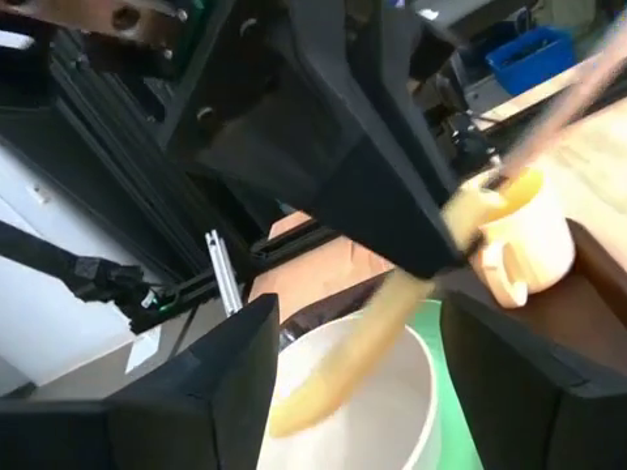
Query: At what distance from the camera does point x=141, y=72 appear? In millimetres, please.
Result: 108
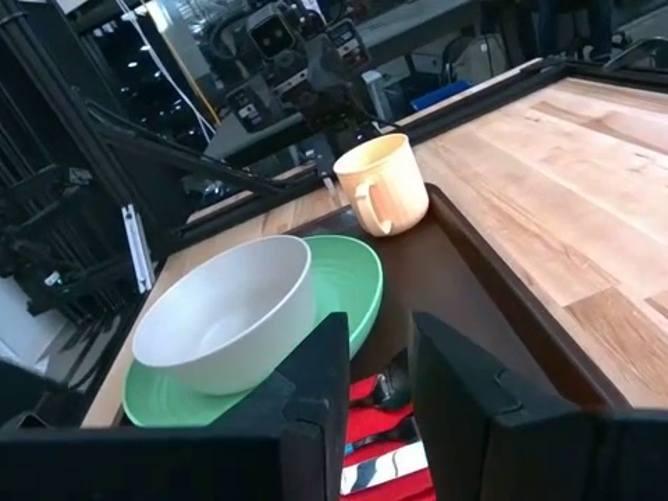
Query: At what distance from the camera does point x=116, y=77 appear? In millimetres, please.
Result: 3598
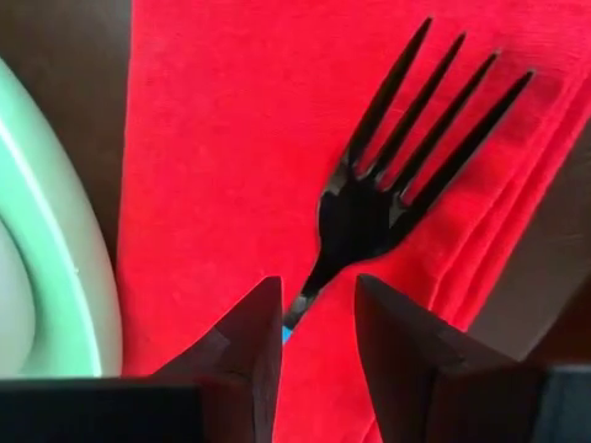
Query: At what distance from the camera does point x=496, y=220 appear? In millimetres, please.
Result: 96
